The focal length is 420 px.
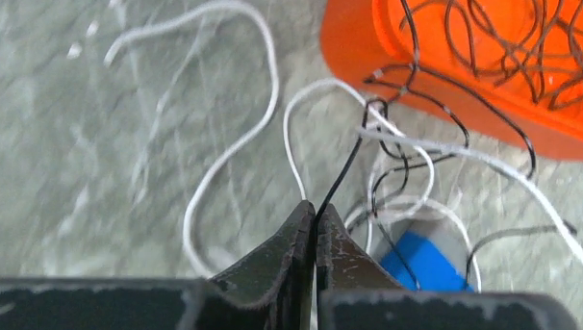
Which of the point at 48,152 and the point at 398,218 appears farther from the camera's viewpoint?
the point at 398,218

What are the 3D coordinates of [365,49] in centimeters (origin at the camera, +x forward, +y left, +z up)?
(15.7, -2.9, 4.4)

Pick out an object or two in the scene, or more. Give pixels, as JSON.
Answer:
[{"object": "thin black cable", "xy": [343, 174]}]

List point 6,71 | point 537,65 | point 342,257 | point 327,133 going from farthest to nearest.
point 537,65
point 327,133
point 6,71
point 342,257

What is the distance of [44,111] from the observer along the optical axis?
0.16 meters

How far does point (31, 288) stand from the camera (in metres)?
0.04

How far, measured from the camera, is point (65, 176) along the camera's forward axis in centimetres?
16.5

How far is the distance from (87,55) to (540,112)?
0.18m

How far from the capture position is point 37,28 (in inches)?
6.31

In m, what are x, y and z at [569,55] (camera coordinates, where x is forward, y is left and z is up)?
(0.230, -0.166, 0.066)

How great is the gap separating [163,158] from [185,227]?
3.0cm

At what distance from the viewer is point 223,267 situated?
184 mm

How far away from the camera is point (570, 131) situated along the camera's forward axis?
17.0cm

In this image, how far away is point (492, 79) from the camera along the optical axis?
0.22 metres

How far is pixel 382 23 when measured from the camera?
0.14 m

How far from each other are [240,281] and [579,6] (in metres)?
0.27

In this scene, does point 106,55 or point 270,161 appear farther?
point 270,161

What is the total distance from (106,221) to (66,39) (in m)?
0.07
